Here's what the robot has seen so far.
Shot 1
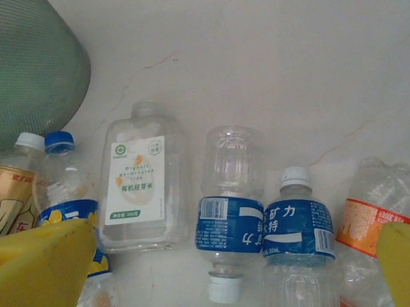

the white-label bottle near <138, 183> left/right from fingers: Left by 0.096 m.
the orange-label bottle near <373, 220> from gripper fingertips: 0.195 m.
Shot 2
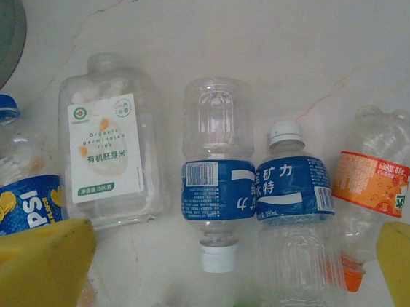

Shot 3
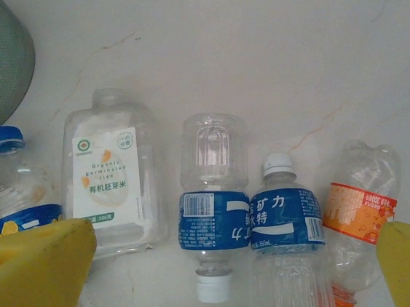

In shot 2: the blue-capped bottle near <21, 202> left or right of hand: Left.
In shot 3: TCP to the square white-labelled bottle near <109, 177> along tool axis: 0.140 m.
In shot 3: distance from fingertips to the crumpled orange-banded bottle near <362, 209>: 0.187 m.
